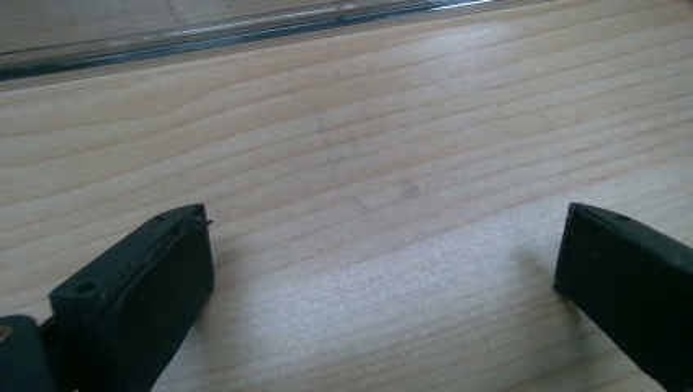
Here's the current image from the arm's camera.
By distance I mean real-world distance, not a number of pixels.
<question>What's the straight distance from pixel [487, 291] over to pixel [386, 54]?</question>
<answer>Roughly 0.092 meters.</answer>
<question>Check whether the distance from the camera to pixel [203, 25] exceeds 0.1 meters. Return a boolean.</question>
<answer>True</answer>
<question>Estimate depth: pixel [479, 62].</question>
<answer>Roughly 0.134 meters.</answer>
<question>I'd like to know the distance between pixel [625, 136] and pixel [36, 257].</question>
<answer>Roughly 0.188 meters.</answer>
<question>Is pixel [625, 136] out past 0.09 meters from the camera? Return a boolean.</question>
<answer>True</answer>
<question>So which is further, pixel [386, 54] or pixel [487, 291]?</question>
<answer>Pixel [386, 54].</answer>
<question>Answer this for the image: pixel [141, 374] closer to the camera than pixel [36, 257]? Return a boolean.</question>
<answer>True</answer>
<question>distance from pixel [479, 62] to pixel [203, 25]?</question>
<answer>Roughly 0.110 meters.</answer>
